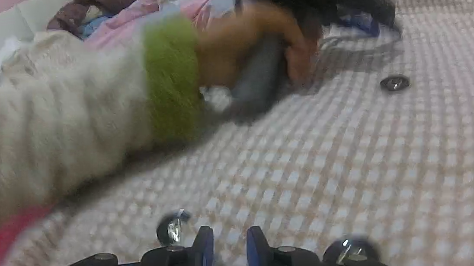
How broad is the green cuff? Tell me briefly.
Just about 0.042 m.
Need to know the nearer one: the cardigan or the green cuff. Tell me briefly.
The cardigan is nearer.
